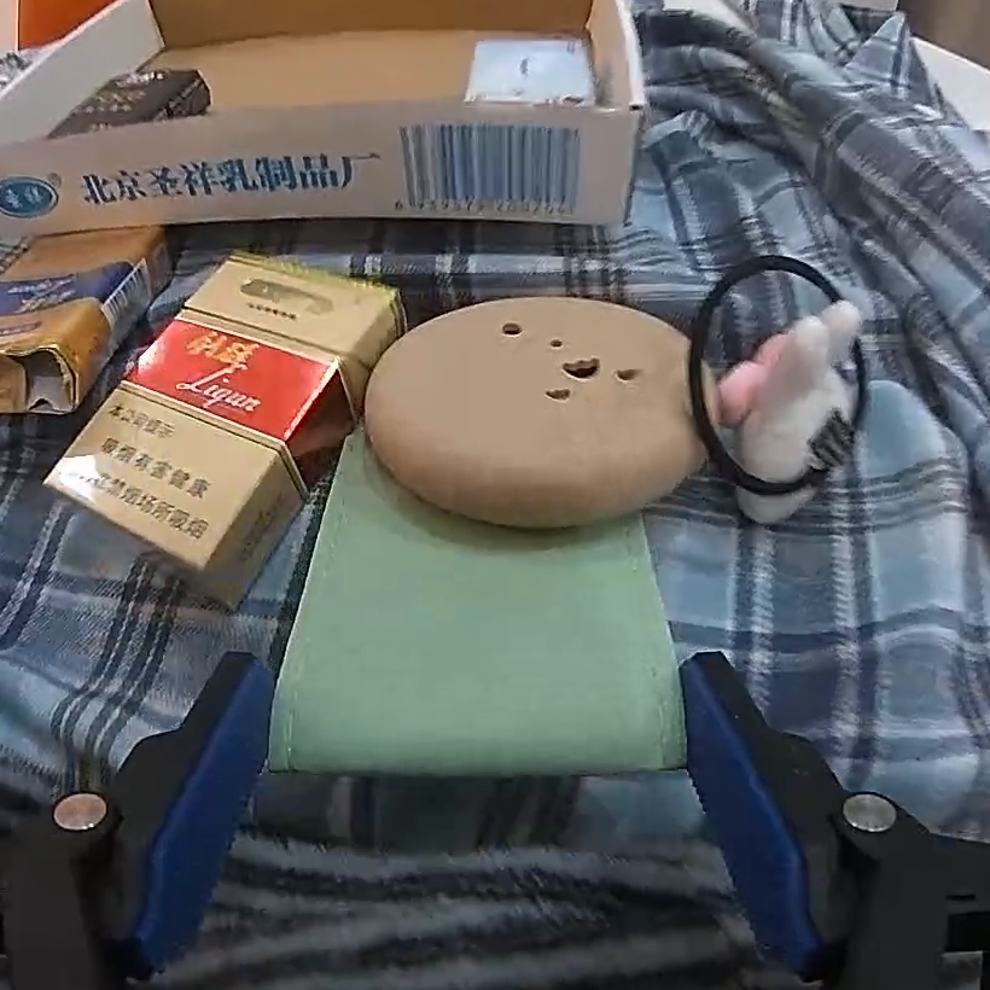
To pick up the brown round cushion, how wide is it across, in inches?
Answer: approx. 2.9 inches
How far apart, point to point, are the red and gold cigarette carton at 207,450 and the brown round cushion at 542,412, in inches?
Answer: approx. 3.0 inches
